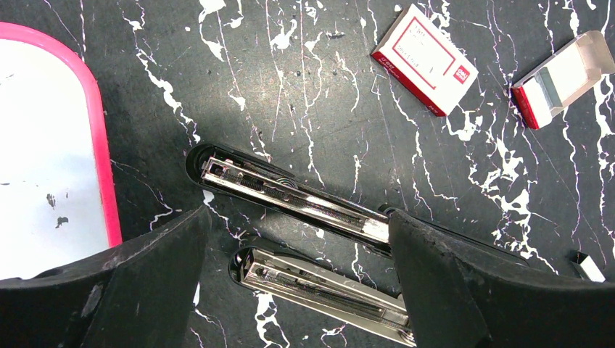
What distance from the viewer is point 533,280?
0.067 m

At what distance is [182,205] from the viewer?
7.81 inches

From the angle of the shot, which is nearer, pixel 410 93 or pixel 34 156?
pixel 34 156

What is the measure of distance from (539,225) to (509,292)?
0.263 meters

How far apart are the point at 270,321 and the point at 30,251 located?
15.3cm

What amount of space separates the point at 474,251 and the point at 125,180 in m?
0.187

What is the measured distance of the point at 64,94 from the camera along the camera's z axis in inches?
4.95

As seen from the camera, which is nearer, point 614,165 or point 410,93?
point 410,93

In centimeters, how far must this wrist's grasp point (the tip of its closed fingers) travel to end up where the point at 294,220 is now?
6.9

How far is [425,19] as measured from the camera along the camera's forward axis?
0.669ft

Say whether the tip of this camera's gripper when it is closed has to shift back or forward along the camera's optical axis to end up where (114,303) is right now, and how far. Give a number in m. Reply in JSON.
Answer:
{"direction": "back", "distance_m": 0.074}

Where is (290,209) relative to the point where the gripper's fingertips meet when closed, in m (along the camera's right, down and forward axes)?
(-0.005, 0.002, 0.045)

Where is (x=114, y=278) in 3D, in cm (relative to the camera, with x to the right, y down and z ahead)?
(-4.5, 2.5, 7.5)

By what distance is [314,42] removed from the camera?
0.660 ft

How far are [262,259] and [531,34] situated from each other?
25.9 centimetres

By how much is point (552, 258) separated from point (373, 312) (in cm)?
18.5

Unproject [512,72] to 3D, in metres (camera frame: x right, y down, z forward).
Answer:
(0.161, -0.080, 0.237)

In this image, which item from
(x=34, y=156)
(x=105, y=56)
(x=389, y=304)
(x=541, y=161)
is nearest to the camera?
(x=34, y=156)

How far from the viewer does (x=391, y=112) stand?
221 millimetres

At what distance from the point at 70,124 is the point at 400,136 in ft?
0.633

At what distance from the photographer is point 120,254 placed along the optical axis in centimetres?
8.9

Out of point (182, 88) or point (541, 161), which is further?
point (541, 161)

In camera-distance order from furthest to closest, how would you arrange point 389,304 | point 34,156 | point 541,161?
point 541,161 → point 389,304 → point 34,156

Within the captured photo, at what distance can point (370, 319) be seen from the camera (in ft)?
0.712

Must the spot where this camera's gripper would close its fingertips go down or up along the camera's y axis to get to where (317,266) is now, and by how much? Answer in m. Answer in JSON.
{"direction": "down", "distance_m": 0.043}

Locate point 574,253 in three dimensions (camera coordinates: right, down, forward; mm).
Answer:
(248, 70, 281)

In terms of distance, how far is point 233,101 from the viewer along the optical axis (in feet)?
0.643
